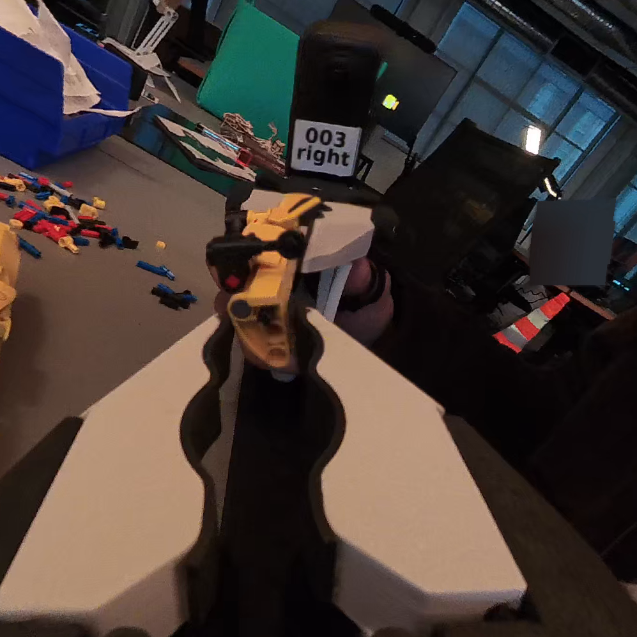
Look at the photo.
> Which is nearer in depth, the small yellow sub-assembly located at (266, 282) or point (175, 65)?
A. the small yellow sub-assembly located at (266, 282)
B. point (175, 65)
A
> Which is nearer in depth, point (249, 28) or point (314, 584)?
A. point (314, 584)
B. point (249, 28)
A
> Which is nearer in depth, point (151, 112) or point (168, 376)?
A. point (168, 376)
B. point (151, 112)
A
> Which is nearer in depth, point (325, 30) or point (110, 314)?
A. point (110, 314)
B. point (325, 30)
B
> How far does point (110, 314) sit from the small yellow sub-assembly located at (266, 282)?
A. 23.9 cm
B. 49.1 cm
C. 11.6 cm
D. 100.8 cm
A
